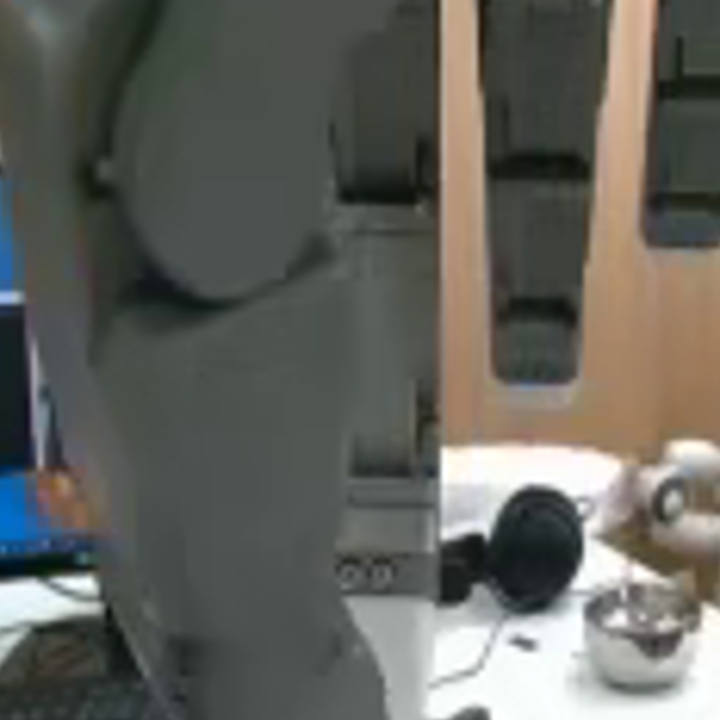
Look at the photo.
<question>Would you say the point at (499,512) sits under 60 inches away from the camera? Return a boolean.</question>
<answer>True</answer>
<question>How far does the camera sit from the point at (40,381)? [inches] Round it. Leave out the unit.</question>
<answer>37</answer>
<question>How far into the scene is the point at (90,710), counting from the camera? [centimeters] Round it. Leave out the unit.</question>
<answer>79</answer>
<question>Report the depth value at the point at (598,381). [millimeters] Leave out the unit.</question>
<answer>2616</answer>
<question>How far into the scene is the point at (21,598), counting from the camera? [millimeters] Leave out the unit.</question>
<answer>1157</answer>
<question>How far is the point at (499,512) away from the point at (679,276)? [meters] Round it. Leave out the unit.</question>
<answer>1.95</answer>
